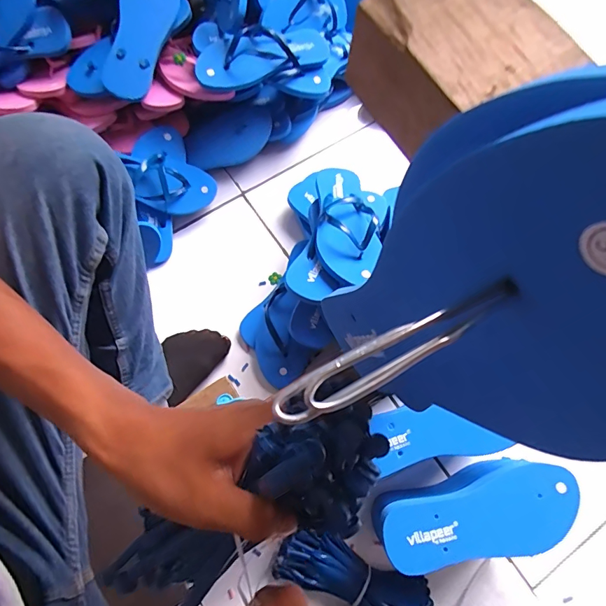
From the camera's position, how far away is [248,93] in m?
0.721

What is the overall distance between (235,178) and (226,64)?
19.0 centimetres

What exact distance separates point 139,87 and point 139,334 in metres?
0.461

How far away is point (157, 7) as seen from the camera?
2.128 feet

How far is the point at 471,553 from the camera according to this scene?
46.1 cm

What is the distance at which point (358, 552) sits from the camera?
583mm

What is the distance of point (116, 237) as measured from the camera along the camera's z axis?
0.365 m

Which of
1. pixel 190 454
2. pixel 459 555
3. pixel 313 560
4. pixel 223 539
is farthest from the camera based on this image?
pixel 313 560

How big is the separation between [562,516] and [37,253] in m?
0.611

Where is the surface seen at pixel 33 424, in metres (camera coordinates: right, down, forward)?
(-0.234, 0.106, 0.350)

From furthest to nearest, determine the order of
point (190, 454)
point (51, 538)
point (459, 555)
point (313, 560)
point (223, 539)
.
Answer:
point (313, 560), point (459, 555), point (51, 538), point (223, 539), point (190, 454)

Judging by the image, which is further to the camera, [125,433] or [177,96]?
[177,96]

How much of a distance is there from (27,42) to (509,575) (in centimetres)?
109.0

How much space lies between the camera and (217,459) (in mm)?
219

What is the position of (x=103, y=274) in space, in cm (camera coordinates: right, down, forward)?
(-19.1, -2.7, 38.4)

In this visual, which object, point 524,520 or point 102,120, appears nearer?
point 524,520

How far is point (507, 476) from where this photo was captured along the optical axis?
49.7 cm

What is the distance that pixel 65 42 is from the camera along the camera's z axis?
25.12 inches

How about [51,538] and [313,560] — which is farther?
[313,560]

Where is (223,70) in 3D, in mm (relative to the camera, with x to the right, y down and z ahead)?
(-131, -383, 662)

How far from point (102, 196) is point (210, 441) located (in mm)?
230

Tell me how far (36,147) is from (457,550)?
1.876 ft

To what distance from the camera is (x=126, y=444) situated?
0.228m
